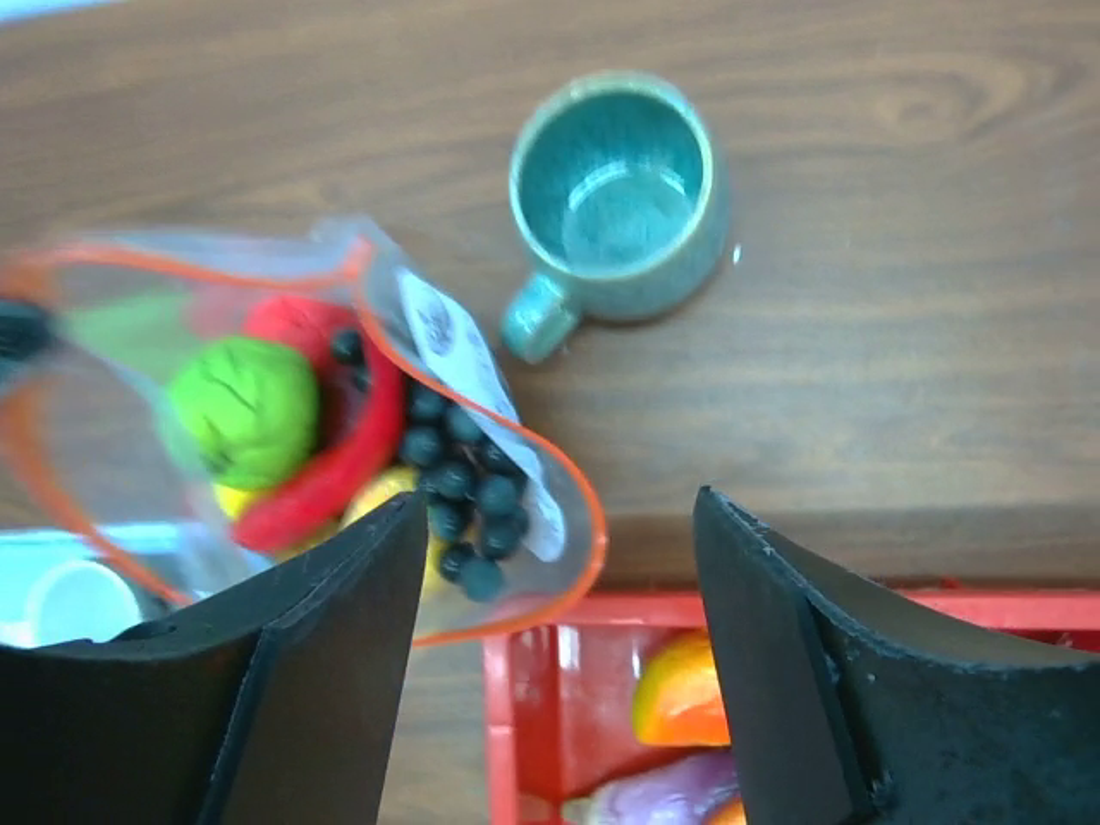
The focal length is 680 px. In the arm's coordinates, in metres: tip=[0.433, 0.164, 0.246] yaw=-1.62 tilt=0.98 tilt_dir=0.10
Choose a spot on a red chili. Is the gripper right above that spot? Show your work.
Red chili: at (318, 494)
Spot straight below the gripper: (653, 489)
Error right in the picture ≈ -0.140 m
Error up in the picture ≈ -0.001 m
Picture right, in the arm's axes = (cos(yaw), sin(yaw)) = (cos(-1.62), sin(-1.62)) = (-0.049, -0.999)
Picture up, in the arm's axes = (-sin(yaw), cos(yaw)) = (0.999, -0.049)
Move = error right × picture right + error up × picture up = -0.140 × (-0.049, -0.999) + (-0.001) × (0.999, -0.049) = (0.006, 0.140) m
Goal = tip + move = (0.433, 0.164) + (0.006, 0.140) = (0.439, 0.304) m
Distance to move = √(0.006² + 0.140²) = 0.140 m
Lined up (within 0.02 m)? 0.140 ≥ 0.02, so no
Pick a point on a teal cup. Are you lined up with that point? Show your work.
Teal cup: at (621, 196)
Spot straight below the gripper: (653, 489)
Error right in the picture ≈ -0.013 m
Error up in the picture ≈ 0.162 m
Picture right, in the arm's axes = (cos(yaw), sin(yaw)) = (cos(-1.62), sin(-1.62)) = (-0.049, -0.999)
Picture up, in the arm's axes = (-sin(yaw), cos(yaw)) = (0.999, -0.049)
Move = error right × picture right + error up × picture up = -0.013 × (-0.049, -0.999) + 0.162 × (0.999, -0.049) = (0.162, 0.005) m
Goal = tip + move = (0.433, 0.164) + (0.162, 0.005) = (0.595, 0.169) m
Distance to move = √(0.162² + 0.005²) = 0.162 m
Lined up (within 0.02 m)? 0.162 ≥ 0.02, so no
